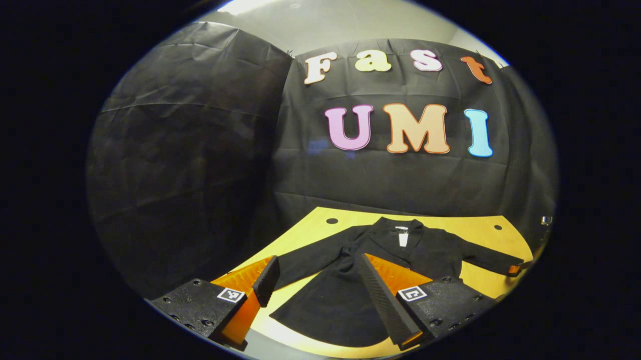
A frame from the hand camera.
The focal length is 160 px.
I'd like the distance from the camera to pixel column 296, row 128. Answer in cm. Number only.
105.6
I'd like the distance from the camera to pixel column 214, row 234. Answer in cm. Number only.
58.2
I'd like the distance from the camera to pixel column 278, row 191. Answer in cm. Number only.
114.6
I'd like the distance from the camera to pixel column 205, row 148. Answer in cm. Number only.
52.8
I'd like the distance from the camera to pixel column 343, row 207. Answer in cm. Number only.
96.6
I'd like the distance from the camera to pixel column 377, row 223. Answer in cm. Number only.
60.3
